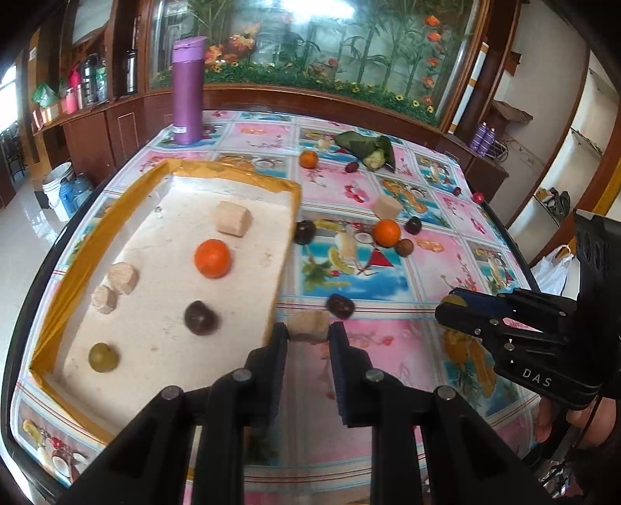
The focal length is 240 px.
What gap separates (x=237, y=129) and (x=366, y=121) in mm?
958

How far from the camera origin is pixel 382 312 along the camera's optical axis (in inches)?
8.90

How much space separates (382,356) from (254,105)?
1.28m

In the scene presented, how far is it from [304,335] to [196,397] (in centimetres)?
6.4

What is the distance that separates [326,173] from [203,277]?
0.880 feet

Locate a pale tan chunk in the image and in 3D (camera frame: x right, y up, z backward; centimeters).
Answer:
(309, 325), at (0.2, -3.0, -11.9)

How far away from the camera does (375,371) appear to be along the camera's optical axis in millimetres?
77

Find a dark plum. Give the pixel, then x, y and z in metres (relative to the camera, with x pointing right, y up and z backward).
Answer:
[200,317], at (-0.080, -0.038, -0.164)

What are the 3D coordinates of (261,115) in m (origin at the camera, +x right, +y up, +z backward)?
(-0.107, 0.364, -0.478)

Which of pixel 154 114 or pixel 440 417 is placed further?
pixel 154 114

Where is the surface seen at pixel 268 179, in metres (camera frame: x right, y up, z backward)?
(-0.045, 0.105, -0.266)

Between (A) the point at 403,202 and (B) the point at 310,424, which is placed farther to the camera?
(A) the point at 403,202

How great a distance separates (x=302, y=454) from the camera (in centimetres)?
13.2

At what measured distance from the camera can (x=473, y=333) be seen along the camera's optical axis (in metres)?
0.13

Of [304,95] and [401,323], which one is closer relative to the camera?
[401,323]

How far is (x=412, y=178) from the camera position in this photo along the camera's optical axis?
454mm

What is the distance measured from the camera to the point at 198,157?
347 millimetres

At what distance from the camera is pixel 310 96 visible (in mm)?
989

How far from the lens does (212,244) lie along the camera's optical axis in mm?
200
